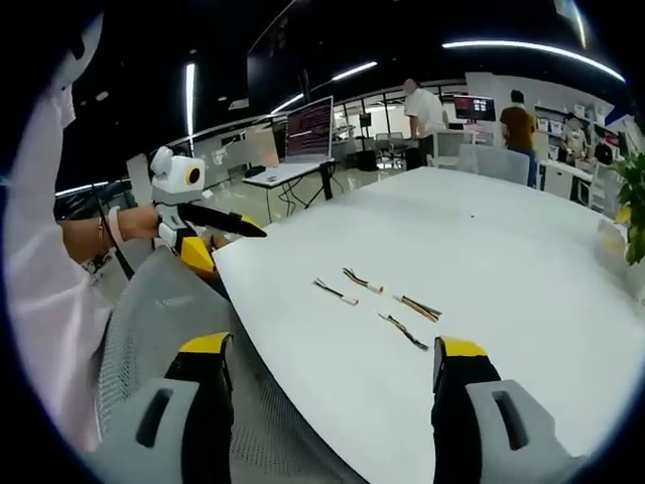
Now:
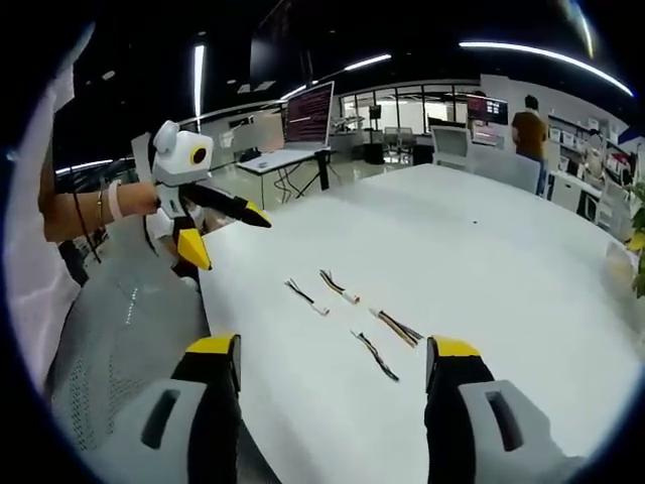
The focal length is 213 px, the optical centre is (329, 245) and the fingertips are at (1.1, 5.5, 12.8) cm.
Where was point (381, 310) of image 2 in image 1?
[403, 296]
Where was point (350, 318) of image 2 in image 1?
[377, 305]
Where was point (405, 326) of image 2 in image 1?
[426, 306]
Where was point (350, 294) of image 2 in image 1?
[374, 286]
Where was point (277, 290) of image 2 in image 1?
[305, 289]
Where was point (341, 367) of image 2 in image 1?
[376, 345]
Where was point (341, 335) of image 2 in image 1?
[370, 319]
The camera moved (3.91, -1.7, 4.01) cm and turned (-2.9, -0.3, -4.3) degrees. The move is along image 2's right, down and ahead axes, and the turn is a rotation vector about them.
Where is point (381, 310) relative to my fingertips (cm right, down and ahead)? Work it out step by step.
In image 1: (403, 296)
Lens distortion: small
With the camera's turn undone = (403, 296) rotated by (2.9, 0.3, 4.3) degrees = (400, 290)
Parallax in y = 290 - 310 = -20 px
Pixels from centre = 290 - 245 = 45 px
Depth = (focal length × move down - pixels from centre × move ahead) / parallax = (213 × (-1.7) - 45 × 4.01) / (-20) = (-362.1 - 180.45) / (-20) = -542.55 / (-20) = 27.1 cm
Right of the camera ≈ 7.1 cm
Down from the camera ≈ 8.8 cm
From the fingertips = (right, down, depth) - fingertips = (7.1, 8.8, 27.1) - (1.1, 5.5, 12.8) = (6.0, 3.3, 14.3) cm
If I closed now, would that point be between the fingertips? no
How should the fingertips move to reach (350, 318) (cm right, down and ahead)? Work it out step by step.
In image 1: (377, 305)
Lens distortion: too large to triangulate
Depth by eye ≈ 26.7 cm
Right of the camera ≈ 2.8 cm
Down from the camera ≈ 9.6 cm
From the fingertips = (right, down, depth) - fingertips = (2.8, 9.6, 26.7) - (1.1, 5.5, 12.8) = (1.7, 4.1, 13.9) cm
If I closed now, would that point be between the fingertips? no
